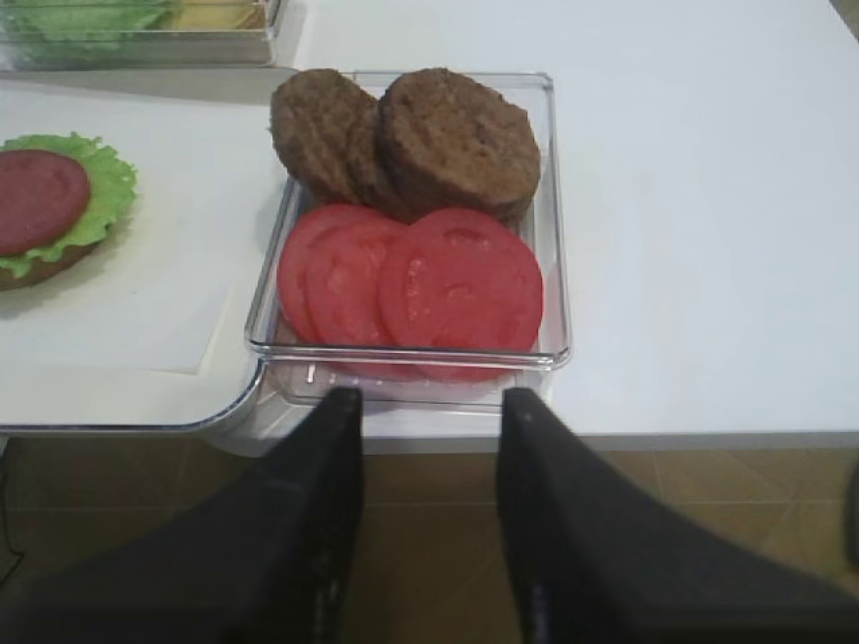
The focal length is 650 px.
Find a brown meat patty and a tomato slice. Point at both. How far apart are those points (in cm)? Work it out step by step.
Brown meat patty: at (458, 146), depth ≈ 32.7 cm
Tomato slice: at (461, 281), depth ≈ 30.2 cm
Offset in the image plane ≈ 6.8 cm
Depth offset = 32.7 − 30.2 = 2.5 cm
Distance = √(offset in the image plane² + depth offset²) = √(6.8² + 2.5²) = 7.2 cm
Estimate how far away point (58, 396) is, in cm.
30.5
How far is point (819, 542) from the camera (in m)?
1.047
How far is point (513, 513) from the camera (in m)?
0.104
